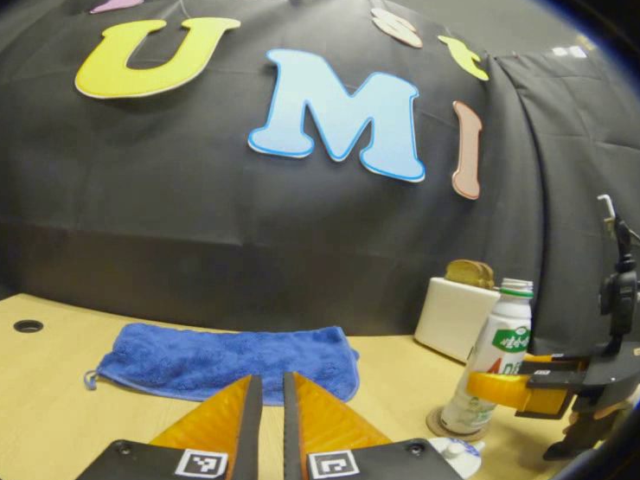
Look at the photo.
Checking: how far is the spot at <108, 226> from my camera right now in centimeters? 42.1 centimeters.
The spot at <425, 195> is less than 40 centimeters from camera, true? Nope.
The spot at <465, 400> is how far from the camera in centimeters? 22.8 centimeters.
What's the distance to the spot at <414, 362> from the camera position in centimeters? 47.4 centimeters.
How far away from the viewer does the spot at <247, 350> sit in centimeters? 39.1 centimeters.
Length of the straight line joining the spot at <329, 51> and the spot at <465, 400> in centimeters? 80.5 centimeters.
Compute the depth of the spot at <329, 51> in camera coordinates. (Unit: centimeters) 54.8 centimeters.
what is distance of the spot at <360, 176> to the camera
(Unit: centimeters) 56.5 centimeters.
